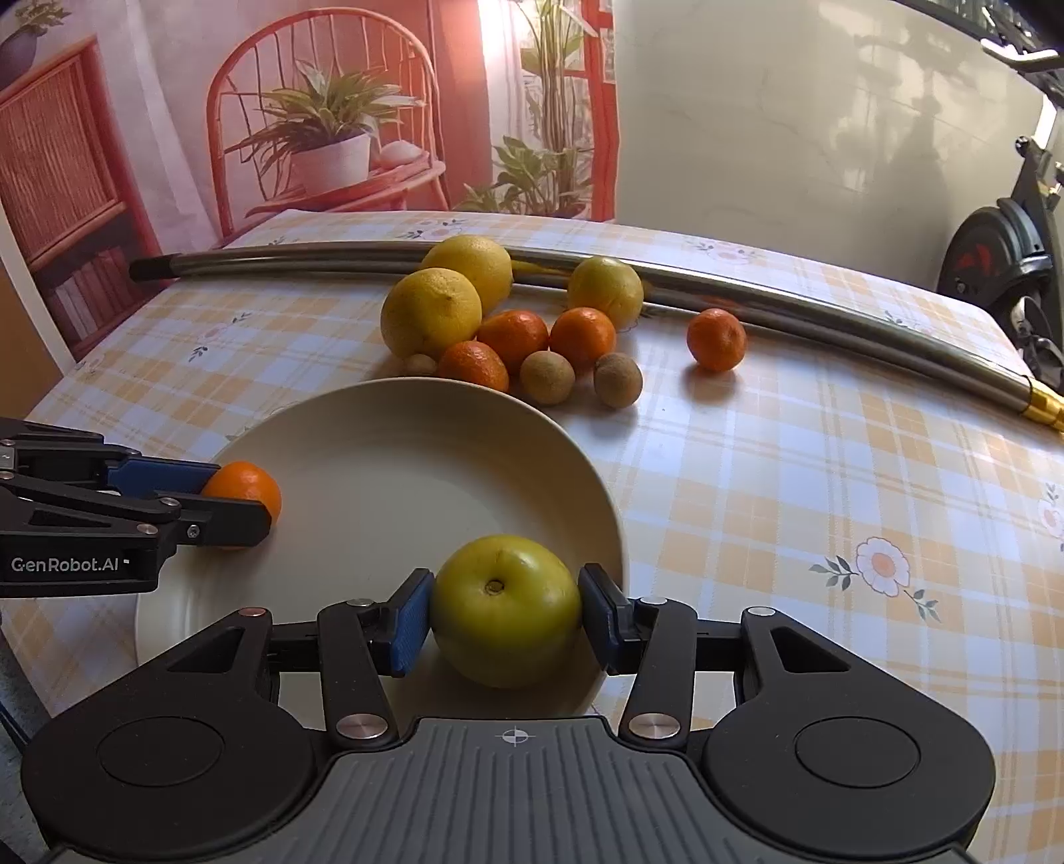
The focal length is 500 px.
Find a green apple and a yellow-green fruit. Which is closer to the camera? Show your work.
Green apple: pixel (504, 607), depth: about 11.8 cm
Yellow-green fruit: pixel (430, 310), depth: about 24.5 cm
Comparison: 11.8 < 24.5
Closer to the camera: green apple
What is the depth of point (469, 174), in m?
0.854
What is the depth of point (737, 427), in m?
0.234
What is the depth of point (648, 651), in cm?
7.8
